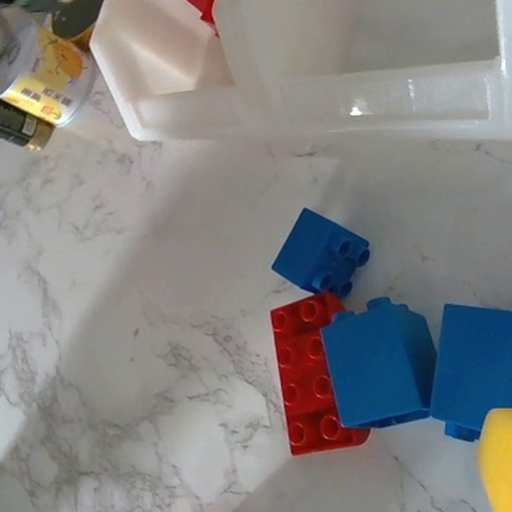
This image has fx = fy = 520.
If the picture loses rows of pixels from its bottom, does the flat red brick at <313, 374> outlast the small labelled jar at <36, 84>?
Options: no | yes
no
If I put my fingers on the right side of the small labelled jar at <36, 84>, from the camera's view, are they between the small labelled jar at <36, 84> and the flat red brick at <313, 374>?
Options: no | yes
yes
If we want the flat red brick at <313, 374> and the small labelled jar at <36, 84> less likely to touch, which way should the flat red brick at <313, 374> be nudged sideways in the picture, right or left?
Options: left | right
right
Sorting by position in the frame with the highest in the image listed first, which of the small labelled jar at <36, 84> or the flat red brick at <313, 374> comes first?
Options: the flat red brick | the small labelled jar
the small labelled jar
